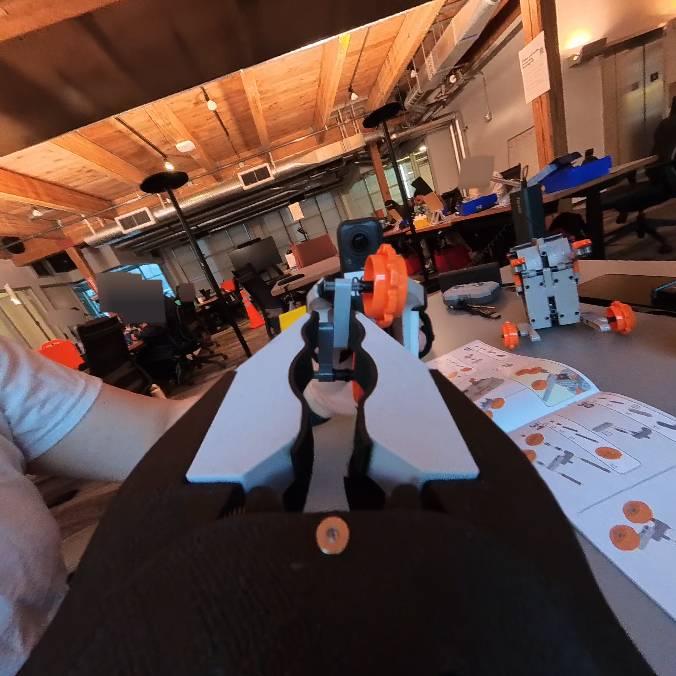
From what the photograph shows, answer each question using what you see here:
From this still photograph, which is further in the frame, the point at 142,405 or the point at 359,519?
the point at 142,405

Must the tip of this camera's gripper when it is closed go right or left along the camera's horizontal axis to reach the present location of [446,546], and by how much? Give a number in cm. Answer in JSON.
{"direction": "right", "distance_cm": 2.0}

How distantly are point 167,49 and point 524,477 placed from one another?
3.312m

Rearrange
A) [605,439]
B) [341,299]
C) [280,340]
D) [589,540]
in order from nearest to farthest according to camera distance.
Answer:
1. [280,340]
2. [341,299]
3. [589,540]
4. [605,439]

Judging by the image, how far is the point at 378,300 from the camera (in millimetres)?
131

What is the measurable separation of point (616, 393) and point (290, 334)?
320 mm

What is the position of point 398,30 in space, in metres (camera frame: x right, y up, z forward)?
(0.910, 4.640, 4.274)

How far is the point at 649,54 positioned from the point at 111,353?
8504 millimetres

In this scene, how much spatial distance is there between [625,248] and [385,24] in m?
4.418

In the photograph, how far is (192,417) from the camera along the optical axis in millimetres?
78

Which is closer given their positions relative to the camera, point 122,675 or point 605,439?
point 122,675

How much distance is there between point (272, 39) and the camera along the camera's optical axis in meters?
2.184

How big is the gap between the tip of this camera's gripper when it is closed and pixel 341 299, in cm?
1.8

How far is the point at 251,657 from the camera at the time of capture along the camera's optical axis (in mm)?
38

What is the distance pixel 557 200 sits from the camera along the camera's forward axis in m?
1.906

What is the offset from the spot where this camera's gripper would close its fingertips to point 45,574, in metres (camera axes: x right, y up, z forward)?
(-0.250, -0.217, 0.091)

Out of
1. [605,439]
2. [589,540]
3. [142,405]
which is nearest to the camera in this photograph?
[589,540]

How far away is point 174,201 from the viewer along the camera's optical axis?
2551mm

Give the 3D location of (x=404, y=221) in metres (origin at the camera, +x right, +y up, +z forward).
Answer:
(1.028, 1.817, 4.416)

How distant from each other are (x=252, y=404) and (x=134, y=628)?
0.047 meters

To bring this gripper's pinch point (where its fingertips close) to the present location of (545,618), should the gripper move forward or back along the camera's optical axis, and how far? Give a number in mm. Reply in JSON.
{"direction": "back", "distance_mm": 112}

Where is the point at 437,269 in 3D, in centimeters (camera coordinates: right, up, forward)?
(149.0, 103.1, 424.8)

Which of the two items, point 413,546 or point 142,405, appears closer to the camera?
point 413,546

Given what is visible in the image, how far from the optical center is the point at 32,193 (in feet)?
13.514

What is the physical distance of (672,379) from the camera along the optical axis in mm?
256

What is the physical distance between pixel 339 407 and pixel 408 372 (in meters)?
0.210

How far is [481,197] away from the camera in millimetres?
2575
